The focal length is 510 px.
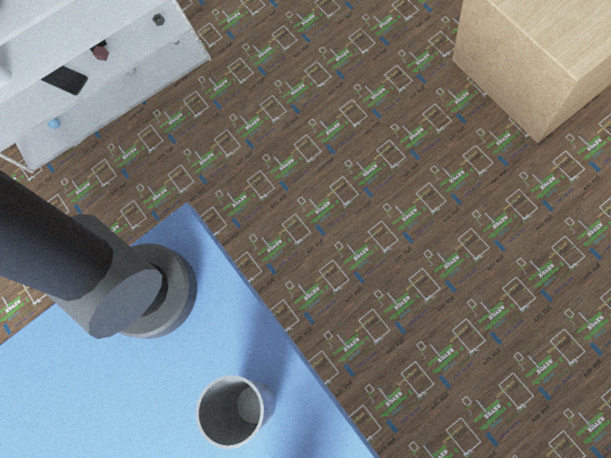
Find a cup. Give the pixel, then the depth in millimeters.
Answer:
(234, 411), 601 millimeters

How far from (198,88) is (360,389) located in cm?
114.0

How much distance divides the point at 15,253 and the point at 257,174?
1324 mm

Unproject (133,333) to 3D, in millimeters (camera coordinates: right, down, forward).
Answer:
(-203, 123, 625)

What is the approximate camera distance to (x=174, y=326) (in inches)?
25.05

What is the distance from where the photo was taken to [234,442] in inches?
20.54

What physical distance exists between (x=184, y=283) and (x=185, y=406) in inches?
5.83

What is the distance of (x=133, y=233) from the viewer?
1.714 meters

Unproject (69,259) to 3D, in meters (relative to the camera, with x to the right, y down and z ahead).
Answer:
(-0.194, 0.025, 0.439)

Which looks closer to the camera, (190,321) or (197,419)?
(197,419)

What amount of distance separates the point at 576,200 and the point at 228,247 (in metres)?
1.082

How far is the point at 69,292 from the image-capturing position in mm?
474

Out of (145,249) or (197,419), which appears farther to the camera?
(145,249)

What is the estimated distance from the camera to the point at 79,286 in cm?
47.4

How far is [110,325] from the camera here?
53.0cm

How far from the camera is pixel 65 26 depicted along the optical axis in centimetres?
155.1

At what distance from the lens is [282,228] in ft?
5.352

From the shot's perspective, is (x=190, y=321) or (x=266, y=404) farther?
(x=190, y=321)
